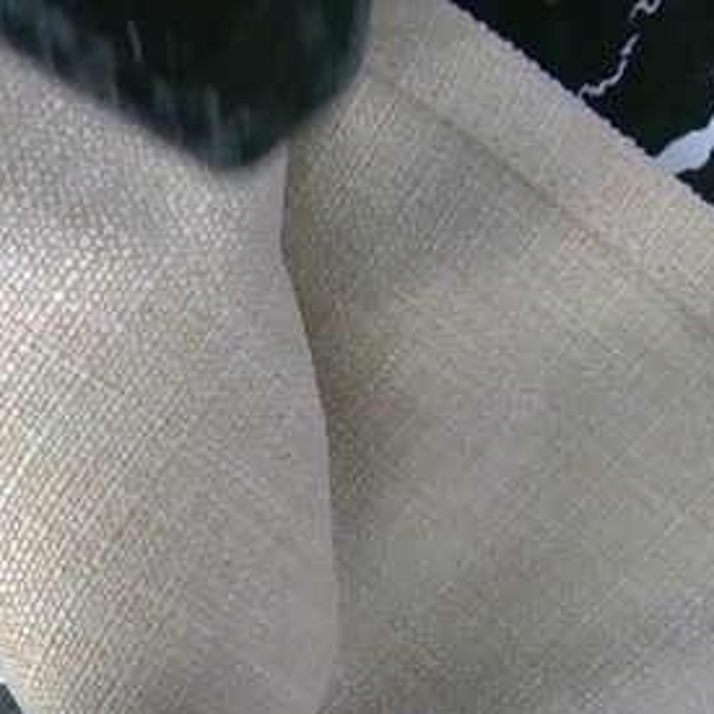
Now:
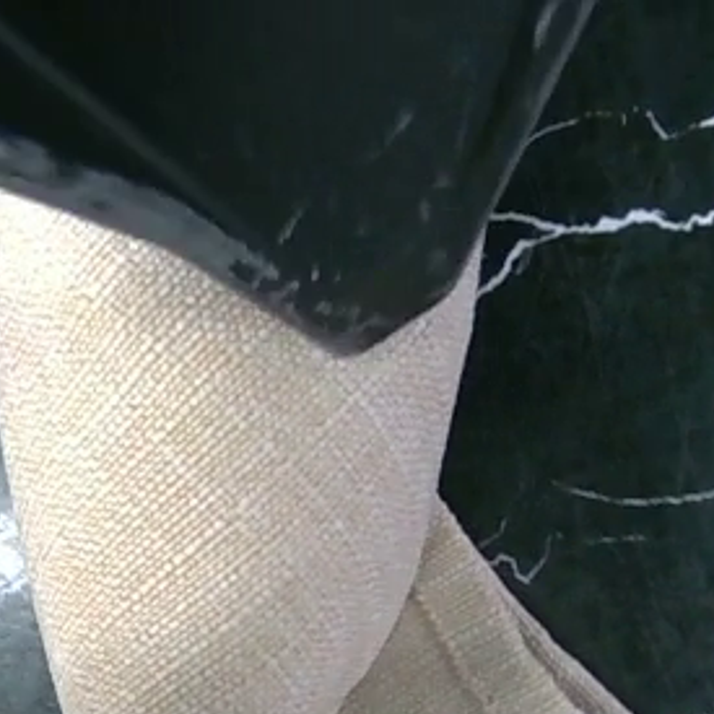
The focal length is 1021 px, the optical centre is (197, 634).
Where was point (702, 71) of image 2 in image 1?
out of view
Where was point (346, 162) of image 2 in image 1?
moved
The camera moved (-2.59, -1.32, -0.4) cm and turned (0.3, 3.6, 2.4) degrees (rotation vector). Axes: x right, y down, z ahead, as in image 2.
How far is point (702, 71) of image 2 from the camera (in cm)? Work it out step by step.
Same point in image 1: out of view, so can't triangulate
Depth by eye ≈ 11.8 cm
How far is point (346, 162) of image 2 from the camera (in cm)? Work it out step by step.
Same point in image 1: it moved, so can't triangulate
Depth by eye ≈ 7.2 cm
